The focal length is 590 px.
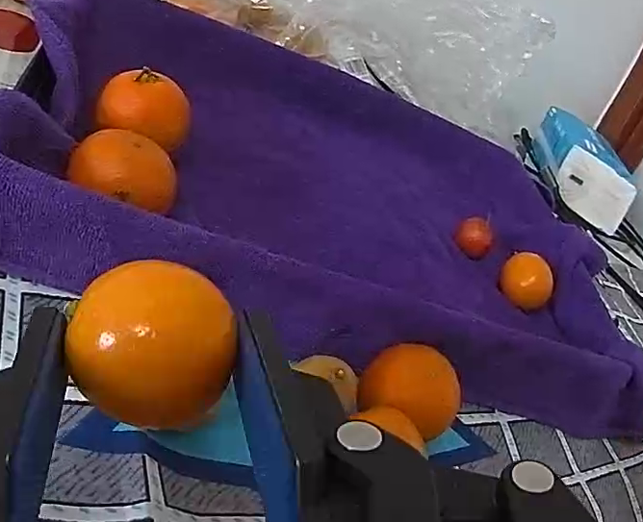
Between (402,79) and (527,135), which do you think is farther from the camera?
(527,135)

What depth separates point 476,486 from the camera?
3.24 inches

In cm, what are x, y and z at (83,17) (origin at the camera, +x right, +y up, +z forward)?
(-11.8, 12.4, 26.6)

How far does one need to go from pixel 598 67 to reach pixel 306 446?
2.340 feet

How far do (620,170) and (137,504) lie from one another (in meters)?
0.542

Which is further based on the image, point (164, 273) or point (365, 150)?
point (365, 150)

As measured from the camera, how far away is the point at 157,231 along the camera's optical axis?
17.8cm

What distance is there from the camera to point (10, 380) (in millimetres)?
84

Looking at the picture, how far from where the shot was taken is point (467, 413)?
25.2 centimetres

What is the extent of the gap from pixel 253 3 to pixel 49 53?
221 mm

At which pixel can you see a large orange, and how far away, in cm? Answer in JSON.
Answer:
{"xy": [150, 344], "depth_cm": 9.8}

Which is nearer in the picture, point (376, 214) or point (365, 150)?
point (376, 214)

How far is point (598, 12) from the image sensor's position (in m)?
0.597

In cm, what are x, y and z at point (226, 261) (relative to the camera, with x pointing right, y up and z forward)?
(-3.0, 0.0, 18.8)

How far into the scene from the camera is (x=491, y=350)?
240 millimetres

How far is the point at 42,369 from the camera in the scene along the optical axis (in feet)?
0.292

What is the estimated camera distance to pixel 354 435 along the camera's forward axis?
8.5cm

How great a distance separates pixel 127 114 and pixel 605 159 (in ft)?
1.545
